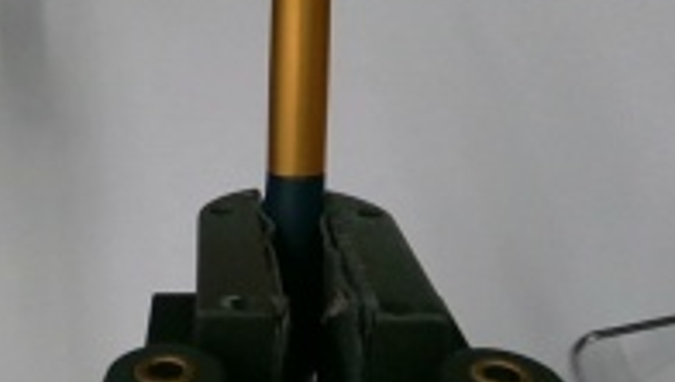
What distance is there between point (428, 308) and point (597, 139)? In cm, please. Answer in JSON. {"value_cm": 26.9}
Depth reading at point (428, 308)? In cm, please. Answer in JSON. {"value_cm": 7.5}
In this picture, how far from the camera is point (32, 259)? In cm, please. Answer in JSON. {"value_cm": 28.8}
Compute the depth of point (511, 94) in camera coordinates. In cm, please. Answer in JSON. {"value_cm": 33.3}
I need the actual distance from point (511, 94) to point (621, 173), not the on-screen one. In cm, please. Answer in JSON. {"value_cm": 5.4}
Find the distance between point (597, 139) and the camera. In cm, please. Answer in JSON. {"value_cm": 32.5}
